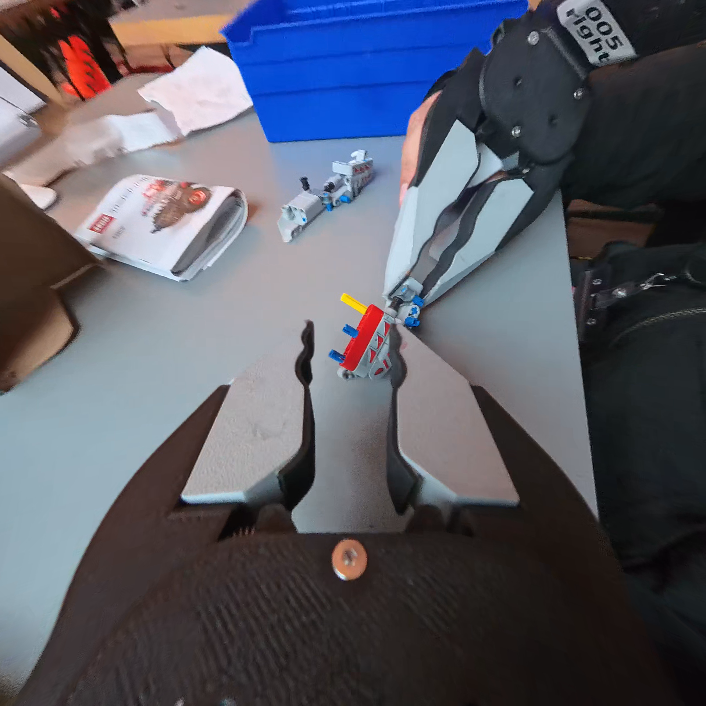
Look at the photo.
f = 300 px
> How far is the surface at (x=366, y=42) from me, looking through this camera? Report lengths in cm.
28.0 centimetres
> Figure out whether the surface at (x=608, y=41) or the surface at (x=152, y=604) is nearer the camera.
The surface at (x=152, y=604)
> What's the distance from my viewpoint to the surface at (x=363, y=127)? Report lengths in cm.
34.7 centimetres
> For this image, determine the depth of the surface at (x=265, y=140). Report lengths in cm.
38.3 centimetres
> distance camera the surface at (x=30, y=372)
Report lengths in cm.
22.0 centimetres
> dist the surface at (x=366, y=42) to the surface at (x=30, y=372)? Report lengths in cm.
40.3 centimetres
